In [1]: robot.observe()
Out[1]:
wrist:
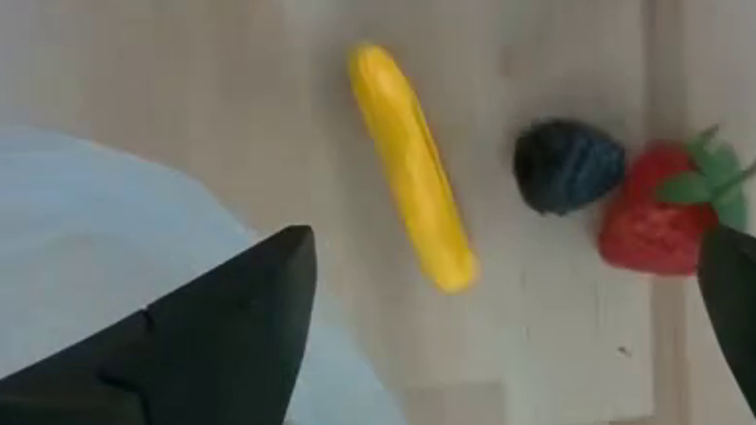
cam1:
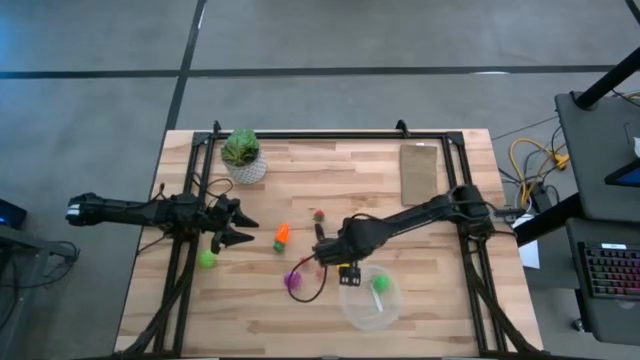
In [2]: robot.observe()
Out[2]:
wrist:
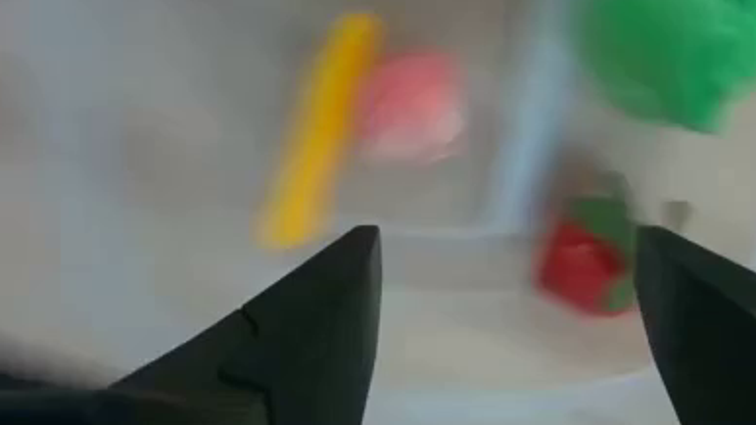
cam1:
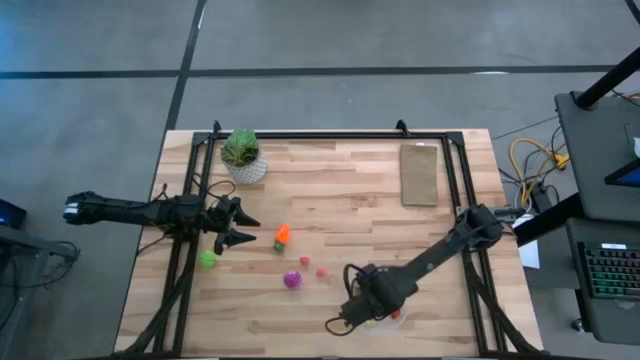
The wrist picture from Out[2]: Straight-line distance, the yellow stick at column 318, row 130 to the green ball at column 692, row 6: ten centimetres.
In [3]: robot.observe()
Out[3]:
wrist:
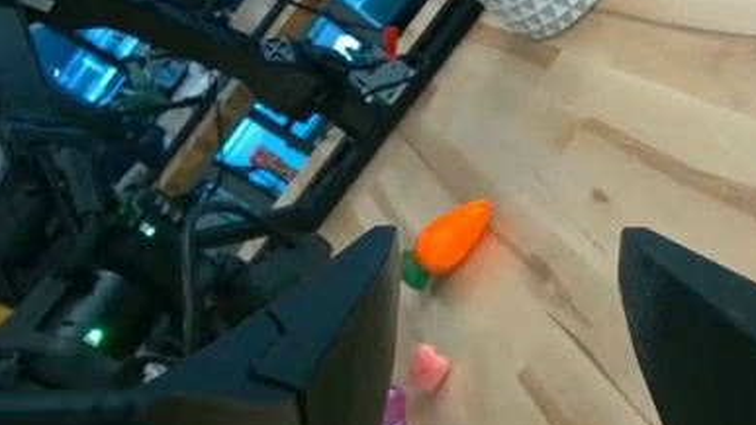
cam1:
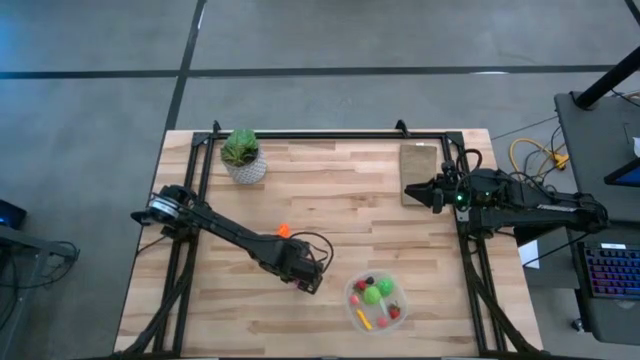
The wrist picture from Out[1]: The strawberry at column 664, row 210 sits sixteen centimetres from the camera.
